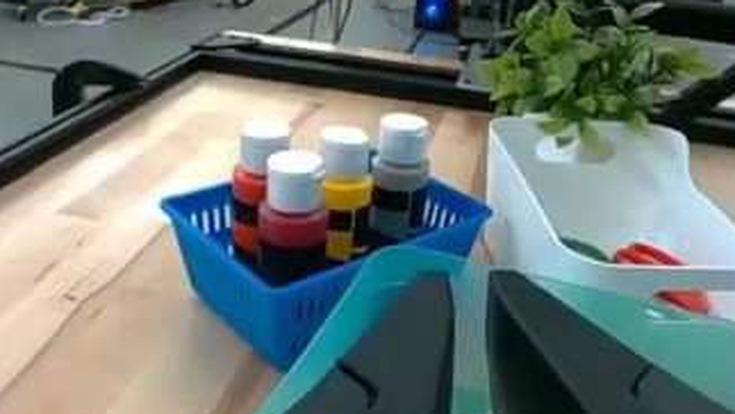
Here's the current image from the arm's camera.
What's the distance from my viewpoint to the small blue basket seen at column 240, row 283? 36 cm
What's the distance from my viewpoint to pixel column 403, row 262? 36 cm
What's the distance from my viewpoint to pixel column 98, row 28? 411 cm
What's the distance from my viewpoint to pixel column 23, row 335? 39 cm
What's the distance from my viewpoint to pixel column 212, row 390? 36 cm
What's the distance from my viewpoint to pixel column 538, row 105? 51 cm
